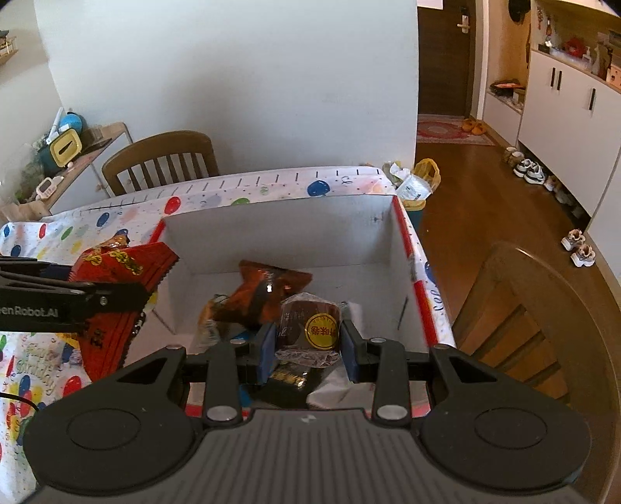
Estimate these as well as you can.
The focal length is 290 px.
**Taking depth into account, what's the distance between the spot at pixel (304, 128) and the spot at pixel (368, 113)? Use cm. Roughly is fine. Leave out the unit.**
27

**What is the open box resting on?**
A table with a spotted cloth

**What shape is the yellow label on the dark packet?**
Round

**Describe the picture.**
A robot gripper holds a small dark packet over an open box of snack packets on a table in a home, while another gripper at the left holds a red packet.

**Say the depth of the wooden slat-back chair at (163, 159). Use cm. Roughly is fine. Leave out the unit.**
85

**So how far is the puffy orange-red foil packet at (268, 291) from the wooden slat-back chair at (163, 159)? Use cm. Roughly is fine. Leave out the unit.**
80

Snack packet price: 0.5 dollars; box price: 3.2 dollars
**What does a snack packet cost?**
0.5 dollars

